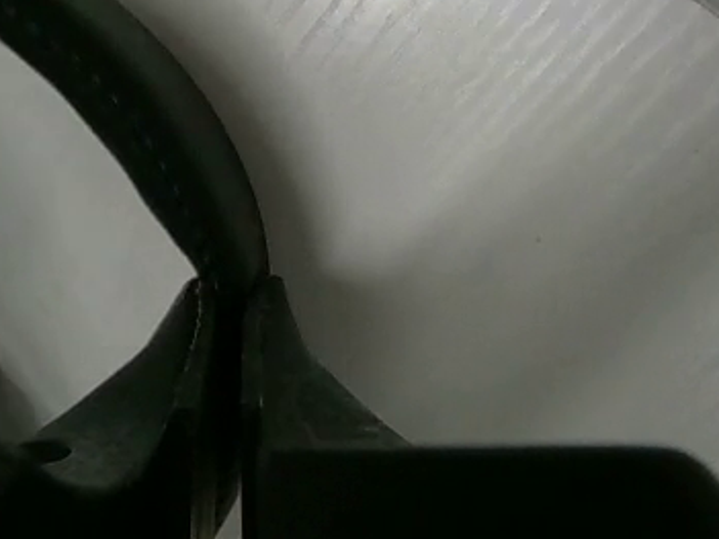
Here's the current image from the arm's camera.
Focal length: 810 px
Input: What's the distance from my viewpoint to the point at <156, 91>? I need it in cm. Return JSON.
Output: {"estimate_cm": 12.4}
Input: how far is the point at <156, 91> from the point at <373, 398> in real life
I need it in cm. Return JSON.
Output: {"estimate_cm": 7.6}
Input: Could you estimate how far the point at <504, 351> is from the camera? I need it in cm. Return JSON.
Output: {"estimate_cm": 15.5}
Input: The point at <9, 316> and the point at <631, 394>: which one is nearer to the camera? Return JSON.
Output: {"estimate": "point at <631, 394>"}
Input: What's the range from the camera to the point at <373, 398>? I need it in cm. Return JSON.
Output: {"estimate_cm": 16.6}
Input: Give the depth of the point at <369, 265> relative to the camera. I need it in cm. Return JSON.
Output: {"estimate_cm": 15.6}
